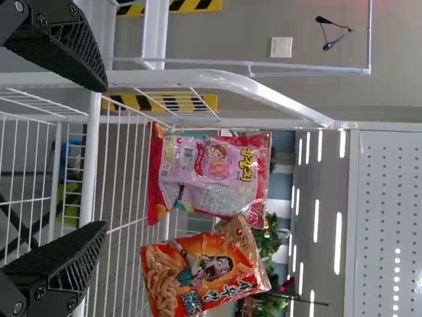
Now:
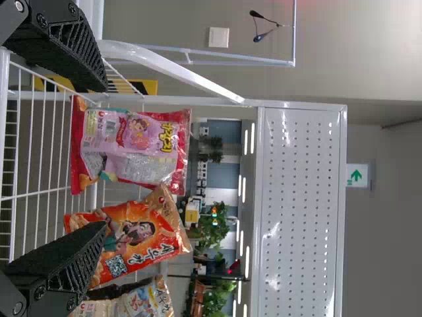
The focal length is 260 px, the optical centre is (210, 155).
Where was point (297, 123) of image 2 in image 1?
[402, 148]
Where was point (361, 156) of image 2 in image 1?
out of view
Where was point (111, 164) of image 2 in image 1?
[188, 193]
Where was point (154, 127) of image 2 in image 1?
[234, 154]
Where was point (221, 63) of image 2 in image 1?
[285, 74]
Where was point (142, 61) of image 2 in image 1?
[238, 89]
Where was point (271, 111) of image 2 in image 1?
[368, 134]
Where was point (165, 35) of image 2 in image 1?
[226, 48]
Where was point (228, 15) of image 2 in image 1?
[291, 23]
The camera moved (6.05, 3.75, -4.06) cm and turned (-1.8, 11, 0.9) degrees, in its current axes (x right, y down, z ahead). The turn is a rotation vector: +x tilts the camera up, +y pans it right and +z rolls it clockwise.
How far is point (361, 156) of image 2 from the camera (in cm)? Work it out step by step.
In image 1: out of view, so can't triangulate
Estimated depth ≈ 233.9 cm
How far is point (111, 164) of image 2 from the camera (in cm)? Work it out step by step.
In image 1: (188, 193)
Lens distortion: small
With the camera's turn undone = (188, 193) rotated by (1.8, -11, -0.9) degrees = (137, 187)
Shift in x = 137 - 111 = 26 px
Pixels from centre = 137 - 210 = -73 px
Depth = (focal length * move right - pixels from centre * move ahead) / shift = (260 * 6.05 - (-73) * (-4.06)) / 26 = (1573 - 296.38) / 26 = 1276.62 / 26 = 49.1 cm
